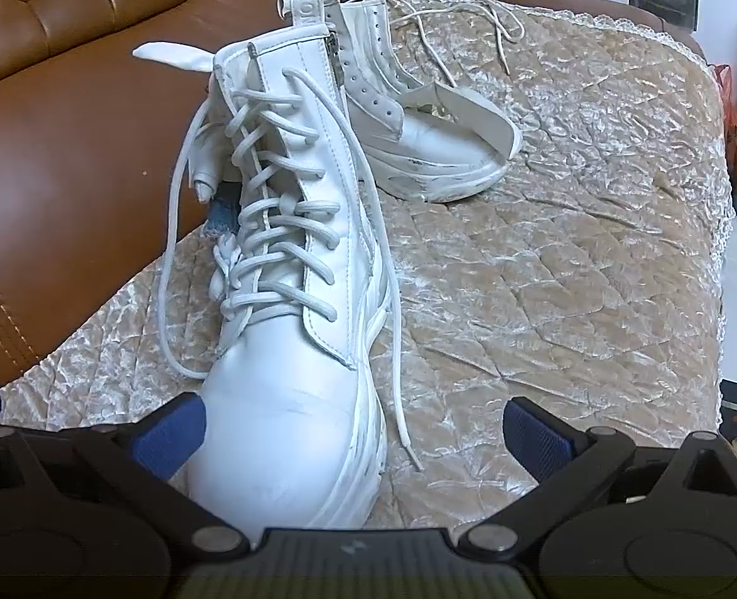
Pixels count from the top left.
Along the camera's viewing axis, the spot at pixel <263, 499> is 19cm out.
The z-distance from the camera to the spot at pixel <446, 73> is 53cm.
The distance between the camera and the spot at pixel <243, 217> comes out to 23cm.
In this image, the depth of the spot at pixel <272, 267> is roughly 24cm.
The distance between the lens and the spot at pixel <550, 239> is 41cm.
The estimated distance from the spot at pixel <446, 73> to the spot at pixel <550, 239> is 27cm.
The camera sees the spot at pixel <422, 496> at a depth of 24cm.
